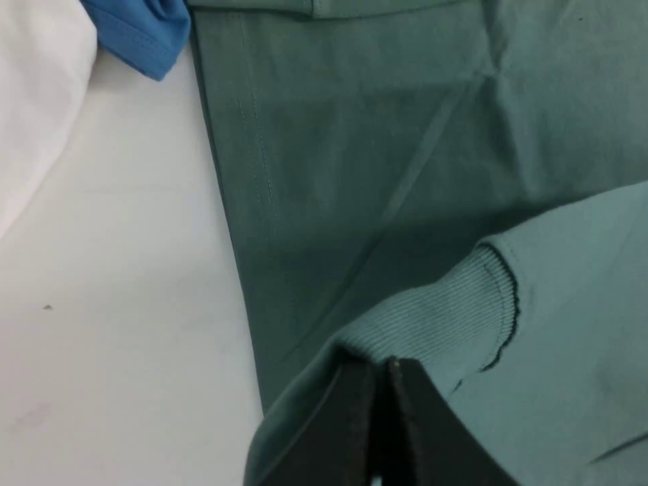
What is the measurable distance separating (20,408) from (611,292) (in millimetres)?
279

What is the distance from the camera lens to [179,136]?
299mm

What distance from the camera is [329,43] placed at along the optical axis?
303 mm

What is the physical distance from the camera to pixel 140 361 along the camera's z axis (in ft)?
0.950

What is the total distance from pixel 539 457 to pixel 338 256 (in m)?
0.134

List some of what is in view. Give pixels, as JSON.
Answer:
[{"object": "ribbed cuff", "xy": [433, 323]}]

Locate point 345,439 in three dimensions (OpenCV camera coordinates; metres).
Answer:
(0.003, 0.027, 0.085)

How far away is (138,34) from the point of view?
27.8 cm

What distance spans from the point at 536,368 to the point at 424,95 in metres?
0.143

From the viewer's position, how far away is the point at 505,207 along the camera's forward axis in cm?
29.5

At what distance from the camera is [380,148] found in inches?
11.81

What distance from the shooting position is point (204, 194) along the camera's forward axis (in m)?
0.297

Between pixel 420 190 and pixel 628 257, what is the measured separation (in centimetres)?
10.5

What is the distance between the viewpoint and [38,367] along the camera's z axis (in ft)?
0.947

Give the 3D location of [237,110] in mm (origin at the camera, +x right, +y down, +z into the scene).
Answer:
(-42, -64, 300)
